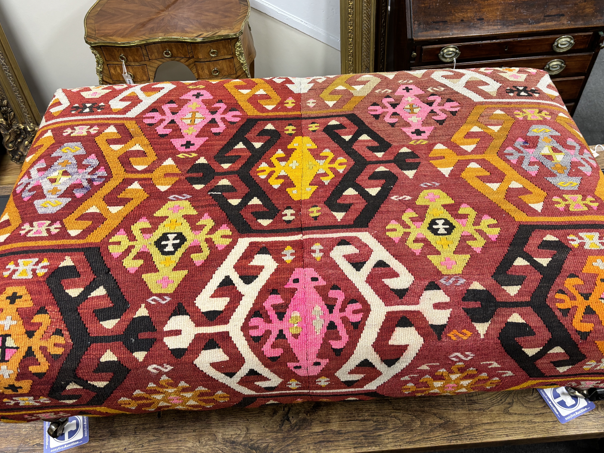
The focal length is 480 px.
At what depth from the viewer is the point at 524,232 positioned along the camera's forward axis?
1149 millimetres

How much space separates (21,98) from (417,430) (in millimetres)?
2514

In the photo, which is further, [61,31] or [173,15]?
[61,31]

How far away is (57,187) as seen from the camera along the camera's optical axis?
1.30m

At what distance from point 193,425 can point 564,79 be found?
6.83 ft

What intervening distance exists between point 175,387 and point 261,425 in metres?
0.33

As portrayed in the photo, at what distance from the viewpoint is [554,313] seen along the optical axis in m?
1.04

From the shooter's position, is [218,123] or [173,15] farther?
[173,15]

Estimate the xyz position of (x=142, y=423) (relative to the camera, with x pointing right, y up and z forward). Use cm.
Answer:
(-43, -53, 134)

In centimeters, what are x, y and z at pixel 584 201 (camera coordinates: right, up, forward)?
(72, 6, 120)

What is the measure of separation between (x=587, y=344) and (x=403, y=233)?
47 cm

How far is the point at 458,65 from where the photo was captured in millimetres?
2052

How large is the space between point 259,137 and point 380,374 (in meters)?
0.74

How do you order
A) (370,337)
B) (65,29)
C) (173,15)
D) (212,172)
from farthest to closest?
(65,29), (173,15), (212,172), (370,337)

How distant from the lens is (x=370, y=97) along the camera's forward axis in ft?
4.93

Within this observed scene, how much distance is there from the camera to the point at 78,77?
2.74 m

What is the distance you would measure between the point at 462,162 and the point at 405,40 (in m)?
0.93

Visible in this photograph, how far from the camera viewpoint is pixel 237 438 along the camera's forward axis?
1.30 meters

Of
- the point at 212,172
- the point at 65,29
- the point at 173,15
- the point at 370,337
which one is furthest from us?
the point at 65,29

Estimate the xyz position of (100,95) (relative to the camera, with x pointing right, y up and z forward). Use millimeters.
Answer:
(-640, 419, 1552)

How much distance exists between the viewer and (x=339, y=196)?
4.14ft

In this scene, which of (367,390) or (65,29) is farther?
(65,29)

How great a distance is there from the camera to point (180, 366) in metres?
1.06
